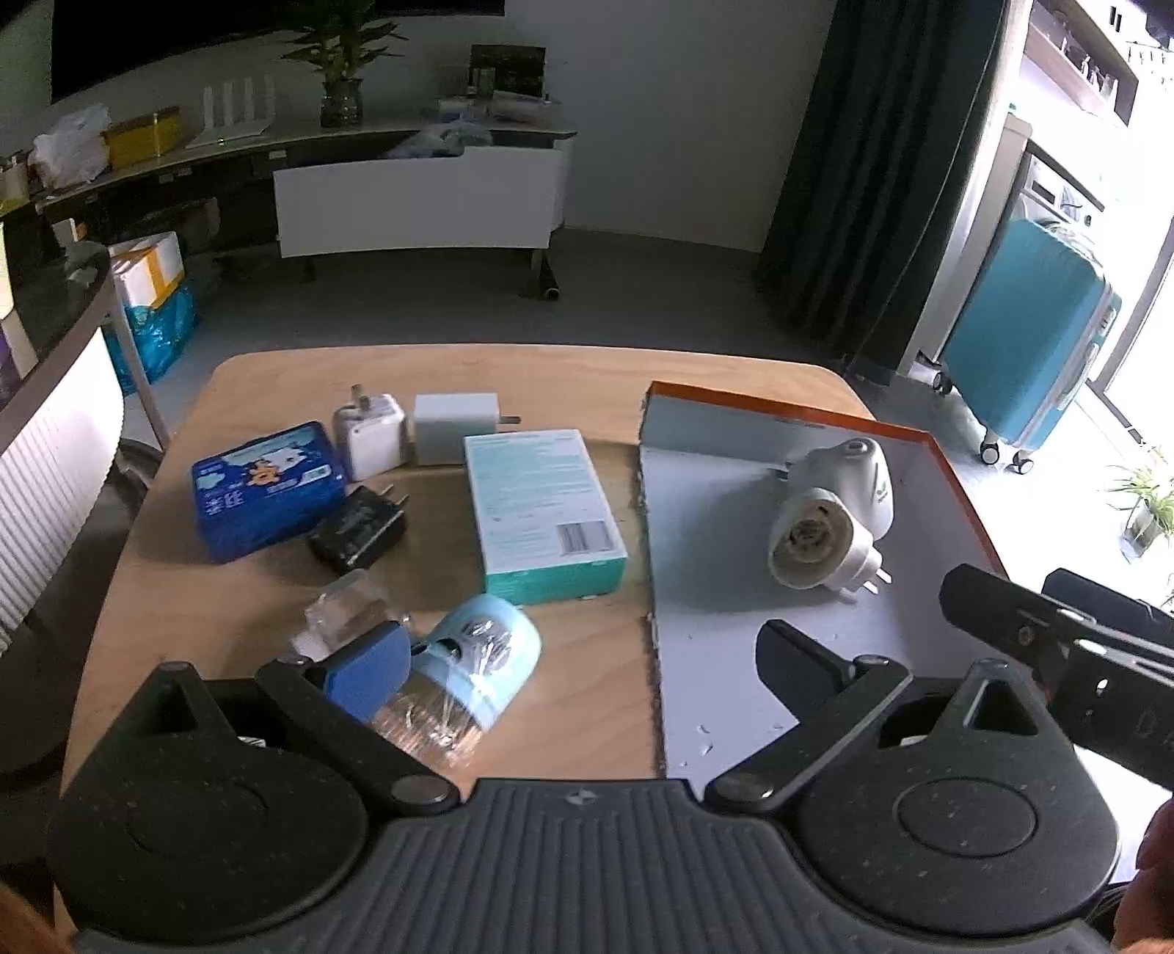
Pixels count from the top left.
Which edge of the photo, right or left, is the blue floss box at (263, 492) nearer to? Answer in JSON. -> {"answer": "left"}
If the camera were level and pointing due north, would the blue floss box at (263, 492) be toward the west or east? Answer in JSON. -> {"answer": "west"}
